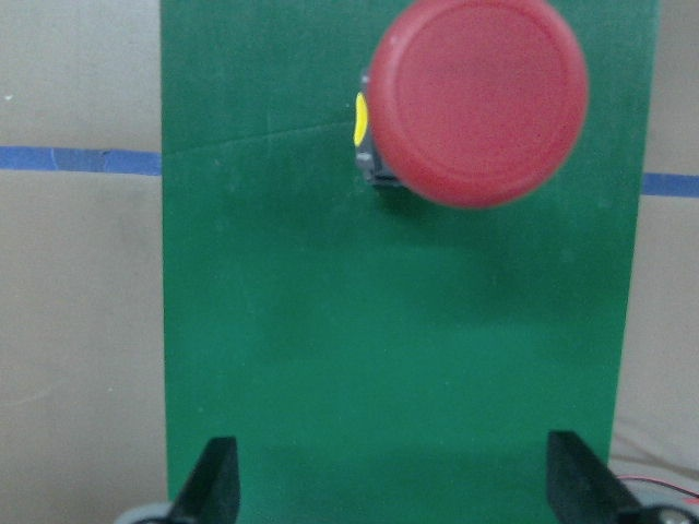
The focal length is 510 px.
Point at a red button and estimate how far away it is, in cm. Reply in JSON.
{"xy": [478, 81], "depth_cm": 10.2}
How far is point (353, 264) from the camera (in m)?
0.162
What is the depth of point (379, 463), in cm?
17.1
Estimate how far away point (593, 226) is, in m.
0.160
